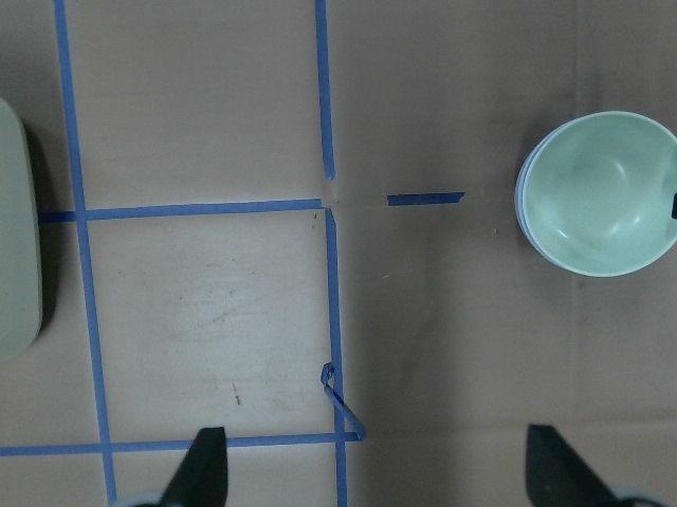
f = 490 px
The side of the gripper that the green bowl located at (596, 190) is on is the right.
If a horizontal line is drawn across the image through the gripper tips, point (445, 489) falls below it.
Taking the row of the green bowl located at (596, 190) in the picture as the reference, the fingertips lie below it.
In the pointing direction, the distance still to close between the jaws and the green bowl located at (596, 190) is 0.312 m.
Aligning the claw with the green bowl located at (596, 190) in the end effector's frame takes 0.229 m right and 0.086 m up.
